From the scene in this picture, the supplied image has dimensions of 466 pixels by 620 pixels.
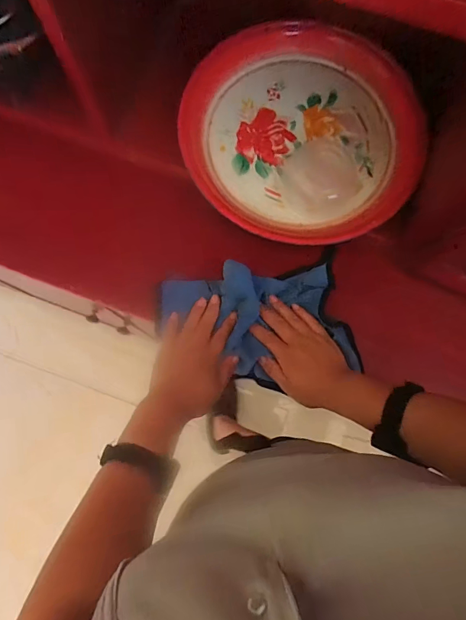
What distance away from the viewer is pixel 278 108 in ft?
1.886

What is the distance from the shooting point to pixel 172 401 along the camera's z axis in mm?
439

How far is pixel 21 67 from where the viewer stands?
1.762 feet

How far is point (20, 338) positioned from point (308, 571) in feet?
4.416

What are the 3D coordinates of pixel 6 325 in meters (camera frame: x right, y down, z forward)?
(-0.788, 0.056, 1.331)

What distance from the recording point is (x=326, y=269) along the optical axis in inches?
21.62

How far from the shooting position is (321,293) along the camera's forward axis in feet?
1.693

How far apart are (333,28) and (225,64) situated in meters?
0.167

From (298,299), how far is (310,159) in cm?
19.3

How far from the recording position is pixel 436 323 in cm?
60.8

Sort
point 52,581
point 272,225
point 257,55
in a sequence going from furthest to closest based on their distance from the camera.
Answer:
1. point 257,55
2. point 272,225
3. point 52,581

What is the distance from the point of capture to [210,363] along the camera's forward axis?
471mm

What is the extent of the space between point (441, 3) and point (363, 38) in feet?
1.256

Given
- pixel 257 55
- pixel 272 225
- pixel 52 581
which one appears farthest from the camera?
pixel 257 55

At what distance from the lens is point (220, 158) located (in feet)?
1.830

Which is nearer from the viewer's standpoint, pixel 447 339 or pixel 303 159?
pixel 303 159

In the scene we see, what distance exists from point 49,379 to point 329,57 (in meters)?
1.244

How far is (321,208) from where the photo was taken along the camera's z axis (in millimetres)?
529

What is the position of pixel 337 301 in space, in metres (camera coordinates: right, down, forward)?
(0.197, -0.015, 0.721)

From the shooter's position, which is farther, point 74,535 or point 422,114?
point 422,114

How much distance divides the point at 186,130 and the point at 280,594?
1.716ft

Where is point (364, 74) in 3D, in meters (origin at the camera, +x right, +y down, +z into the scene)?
(0.197, -0.352, 0.577)

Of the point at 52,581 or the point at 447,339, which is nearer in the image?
the point at 52,581
